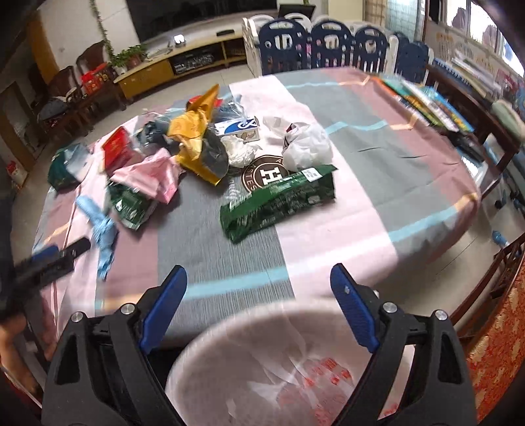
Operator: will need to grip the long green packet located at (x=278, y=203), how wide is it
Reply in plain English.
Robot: 46 mm wide.
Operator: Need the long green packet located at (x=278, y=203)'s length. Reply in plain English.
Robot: It's about 142 mm long.
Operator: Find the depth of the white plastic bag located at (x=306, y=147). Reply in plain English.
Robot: Depth: 234 mm.
